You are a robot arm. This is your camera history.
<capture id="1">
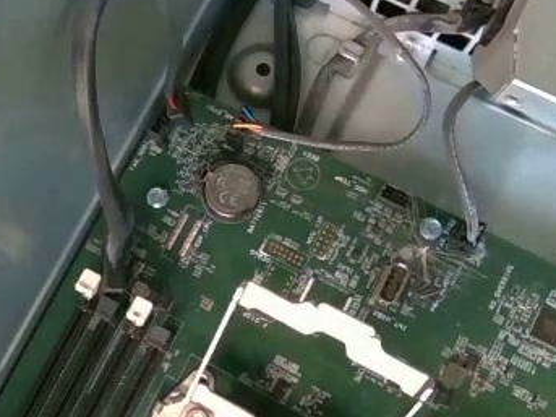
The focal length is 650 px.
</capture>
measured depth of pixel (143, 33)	20 cm
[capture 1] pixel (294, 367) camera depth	23 cm
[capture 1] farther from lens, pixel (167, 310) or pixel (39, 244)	pixel (167, 310)
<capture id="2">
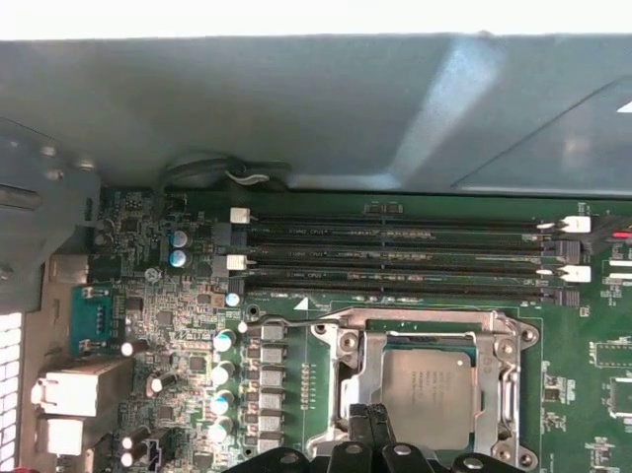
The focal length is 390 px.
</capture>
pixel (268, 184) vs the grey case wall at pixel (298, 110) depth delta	8 cm
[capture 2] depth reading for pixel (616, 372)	17 cm
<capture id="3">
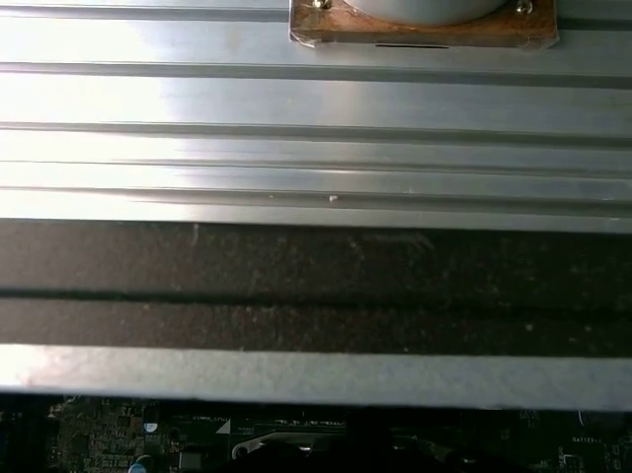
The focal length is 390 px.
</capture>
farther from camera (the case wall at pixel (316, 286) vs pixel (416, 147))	pixel (416, 147)
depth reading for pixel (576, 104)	23 cm
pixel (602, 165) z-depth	23 cm
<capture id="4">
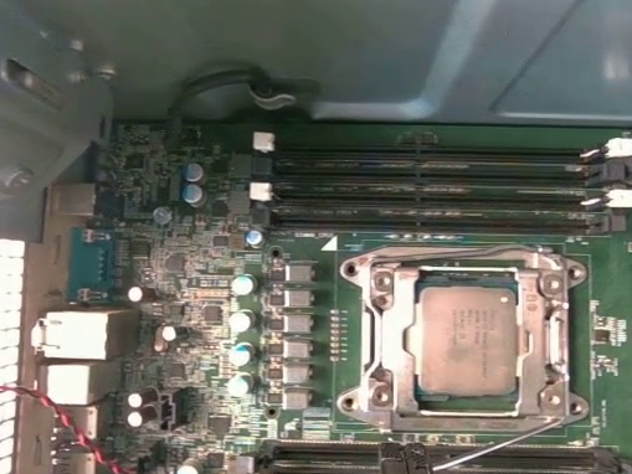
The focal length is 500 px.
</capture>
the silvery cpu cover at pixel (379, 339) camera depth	20 cm
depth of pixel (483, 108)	19 cm
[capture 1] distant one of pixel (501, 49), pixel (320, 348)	pixel (320, 348)
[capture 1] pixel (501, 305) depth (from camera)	24 cm
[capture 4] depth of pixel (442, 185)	21 cm
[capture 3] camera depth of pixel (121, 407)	18 cm
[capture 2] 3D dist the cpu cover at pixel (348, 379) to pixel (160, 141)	13 cm
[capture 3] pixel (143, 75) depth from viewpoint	24 cm
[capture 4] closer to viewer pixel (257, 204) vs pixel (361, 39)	pixel (361, 39)
